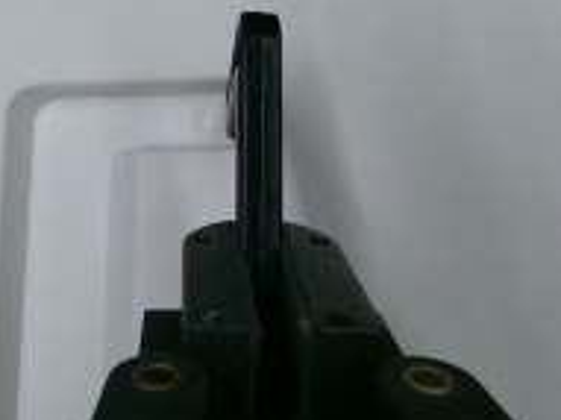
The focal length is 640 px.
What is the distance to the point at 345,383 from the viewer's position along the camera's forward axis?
0.082m

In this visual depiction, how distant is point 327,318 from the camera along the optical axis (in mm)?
85

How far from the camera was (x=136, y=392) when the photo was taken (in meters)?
0.072

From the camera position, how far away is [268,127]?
0.125m

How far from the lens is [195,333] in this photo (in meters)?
0.082

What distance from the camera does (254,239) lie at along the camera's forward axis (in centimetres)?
11.7
